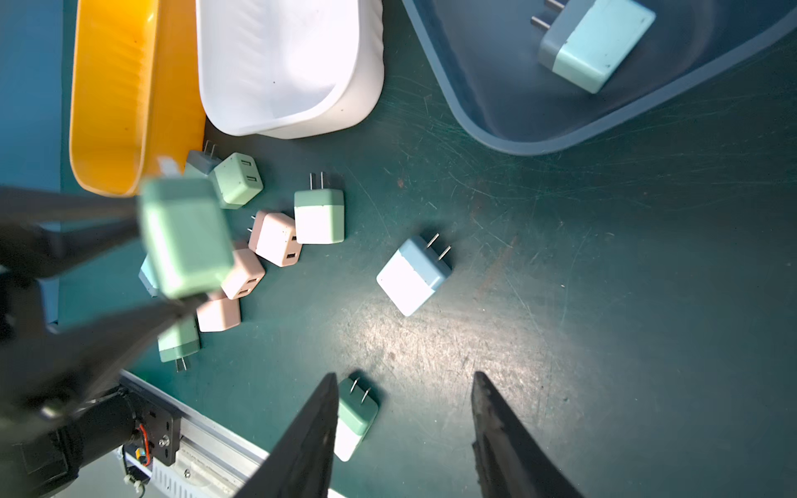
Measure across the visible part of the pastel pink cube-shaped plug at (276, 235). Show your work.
Real size ≈ 4.5 cm
Endpoints: (272, 262), (280, 213)
Size in the image = √((280 - 272)² + (262 - 213)²) = 50 px
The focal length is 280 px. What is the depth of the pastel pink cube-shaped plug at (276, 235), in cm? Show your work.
Distance from the camera = focal length · real size / size in the image = 280 · 4.5 / 50 = 25.2 cm
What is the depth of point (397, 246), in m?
0.247
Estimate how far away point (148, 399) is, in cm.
38.9
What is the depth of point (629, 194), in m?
0.182
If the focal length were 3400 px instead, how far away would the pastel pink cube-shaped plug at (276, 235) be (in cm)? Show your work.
Distance from the camera = focal length · real size / size in the image = 3400 · 4.5 / 50 = 306.0 cm
